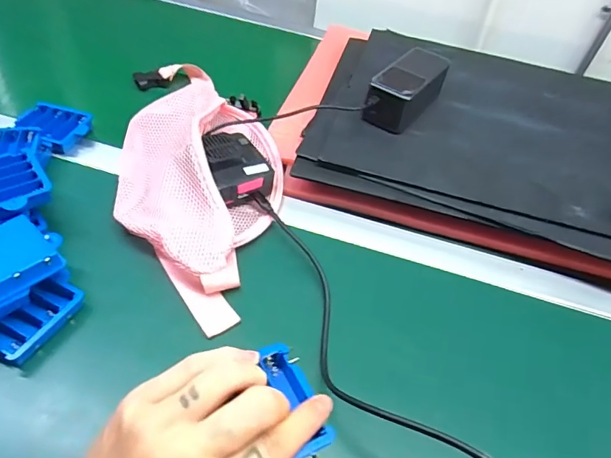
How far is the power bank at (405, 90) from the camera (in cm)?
53.9
